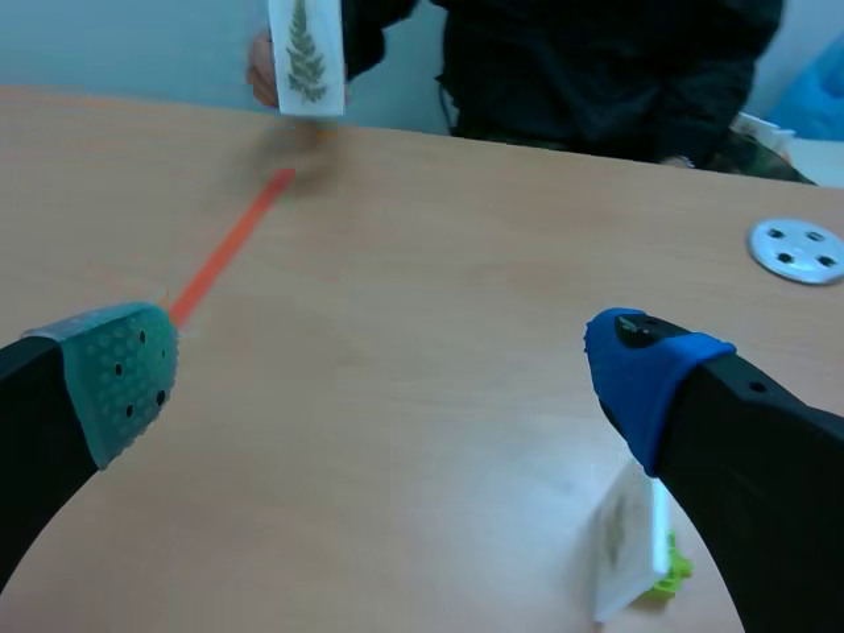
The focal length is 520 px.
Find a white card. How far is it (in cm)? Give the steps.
Pixel: (306, 27)
Edges: (274, 60), (343, 56)
Span in the image = sqrt((343 - 274)^2 + (60 - 56)^2) = 69 px
Real span ≈ 5.7 cm
Distance = focal length * real span / span in the image = 520 * 5.7 / 69 = 43.0 cm
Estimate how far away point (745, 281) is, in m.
0.423
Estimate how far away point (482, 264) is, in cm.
44.6
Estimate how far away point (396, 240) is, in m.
0.468
